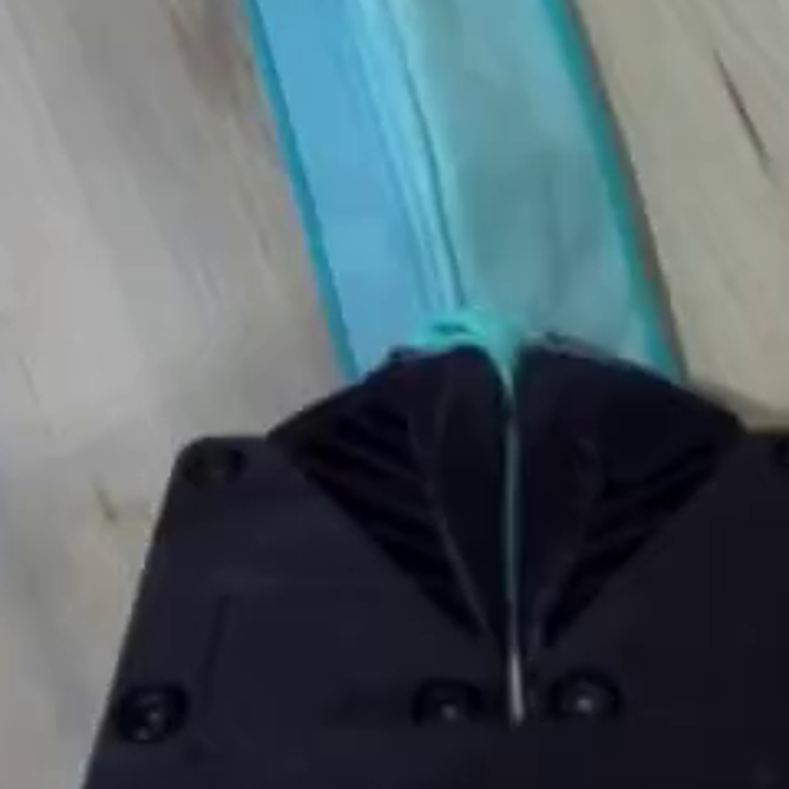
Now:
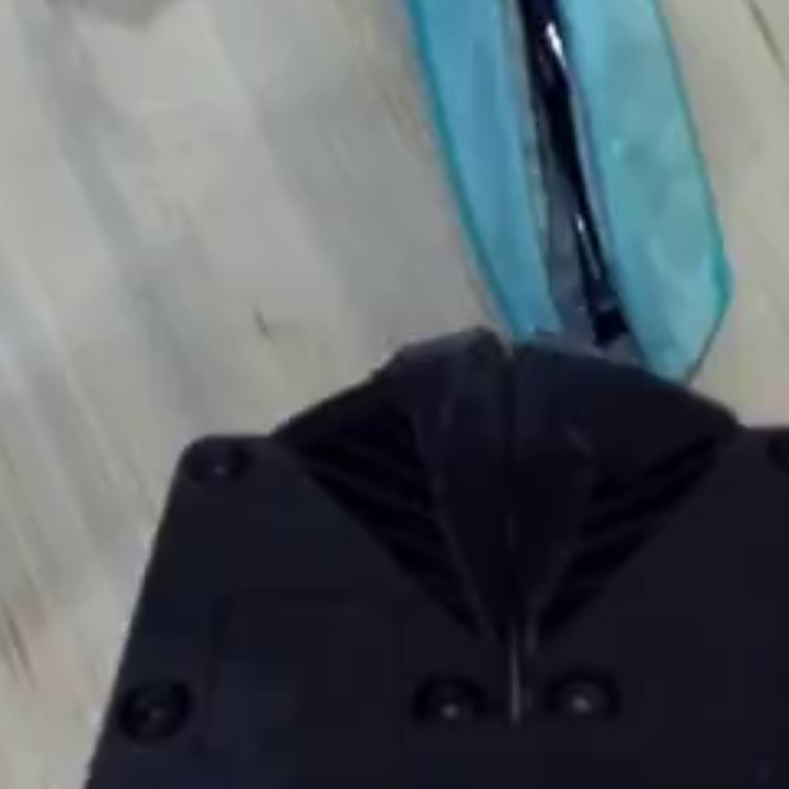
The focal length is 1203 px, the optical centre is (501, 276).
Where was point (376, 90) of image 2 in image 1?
[242, 207]
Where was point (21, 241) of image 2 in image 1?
out of view
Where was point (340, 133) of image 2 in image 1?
[198, 262]
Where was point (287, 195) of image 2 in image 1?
[137, 341]
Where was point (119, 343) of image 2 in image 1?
out of view
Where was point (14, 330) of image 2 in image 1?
out of view
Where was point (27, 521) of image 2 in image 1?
out of view
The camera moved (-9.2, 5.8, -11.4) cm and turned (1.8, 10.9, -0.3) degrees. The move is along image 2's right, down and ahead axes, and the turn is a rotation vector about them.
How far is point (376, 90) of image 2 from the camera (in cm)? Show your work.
In image 1: (242, 207)
Lens distortion: small
With the camera's turn undone = (242, 207) rotated by (-1.8, -10.9, 0.3) degrees = (-10, 240)
Disparity in x = -10 - 376 = -386 px
Pixels from centre = -10 - 501 = -511 px
Depth = (focal length · move right - pixels from centre · move ahead) / disparity = (1203 · (-9.2) - (-511) · (-11.4)) / (-386) = (-11067.6 - 5825.4) / (-386) = -16893 / (-386) = 43.8 cm
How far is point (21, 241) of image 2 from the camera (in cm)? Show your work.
In image 1: out of view, so can't triangulate
Depth ≈ 43.6 cm
